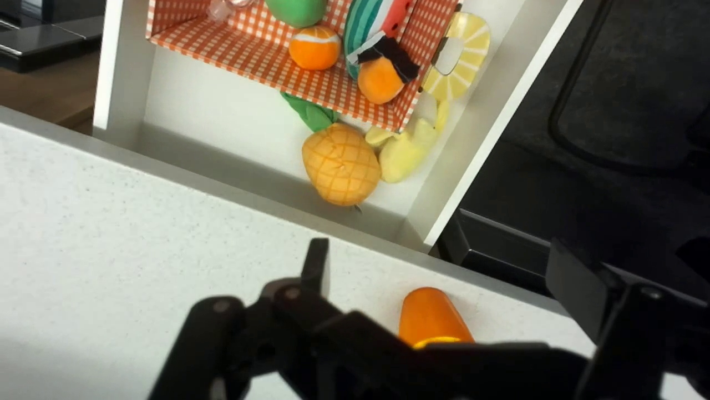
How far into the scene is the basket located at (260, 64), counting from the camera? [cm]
Approximately 40.7 cm
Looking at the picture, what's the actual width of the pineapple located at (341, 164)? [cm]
Approximately 8.2 cm
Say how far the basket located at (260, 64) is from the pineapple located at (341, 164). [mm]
Approximately 134 mm
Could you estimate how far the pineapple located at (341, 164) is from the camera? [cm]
Approximately 45.5 cm
